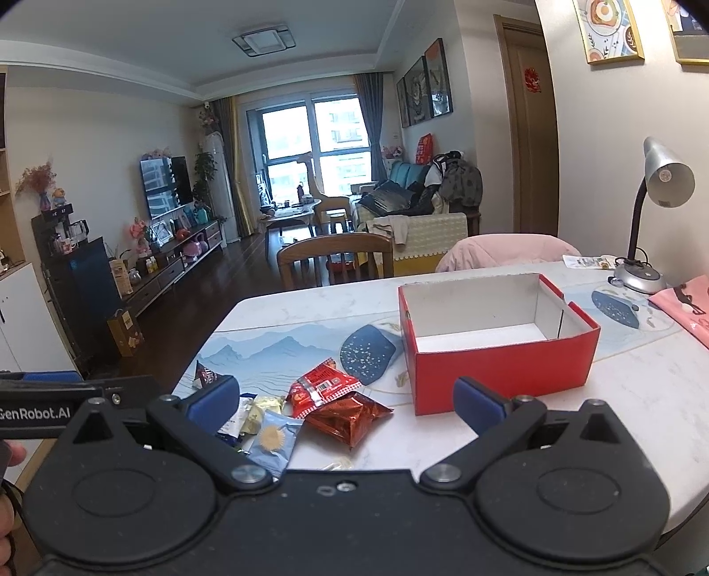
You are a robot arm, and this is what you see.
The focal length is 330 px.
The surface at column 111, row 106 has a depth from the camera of 2.26 m.
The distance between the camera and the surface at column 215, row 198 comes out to 4.46 m.
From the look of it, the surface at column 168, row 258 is 3.13 m from the camera.
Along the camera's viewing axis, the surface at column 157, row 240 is 3.17 m out.
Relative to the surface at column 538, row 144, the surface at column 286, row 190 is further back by 2.91 m.
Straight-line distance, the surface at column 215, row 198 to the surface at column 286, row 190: 1.13 m.
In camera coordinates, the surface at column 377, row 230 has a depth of 2.14 m.
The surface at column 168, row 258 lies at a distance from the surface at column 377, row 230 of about 2.32 m.
